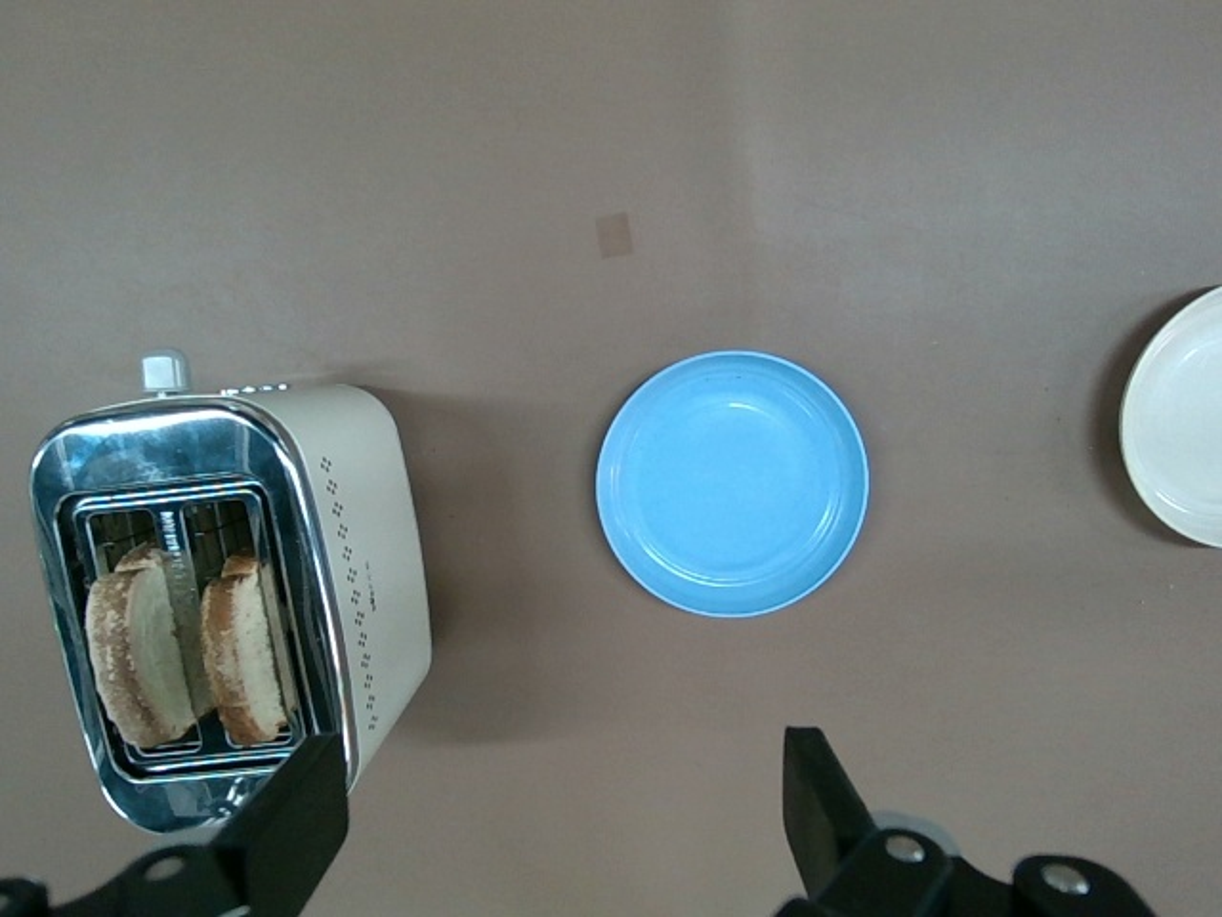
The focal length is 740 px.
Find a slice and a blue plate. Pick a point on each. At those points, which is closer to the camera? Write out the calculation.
Slice: pixel (239, 660), depth ~ 37.1 cm
Blue plate: pixel (732, 486), depth ~ 55.9 cm
Depths: 37.1 < 55.9
Answer: slice
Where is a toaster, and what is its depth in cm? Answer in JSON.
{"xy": [287, 476], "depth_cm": 38.8}
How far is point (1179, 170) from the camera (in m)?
0.53
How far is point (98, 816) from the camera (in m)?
0.62
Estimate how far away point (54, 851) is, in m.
0.63
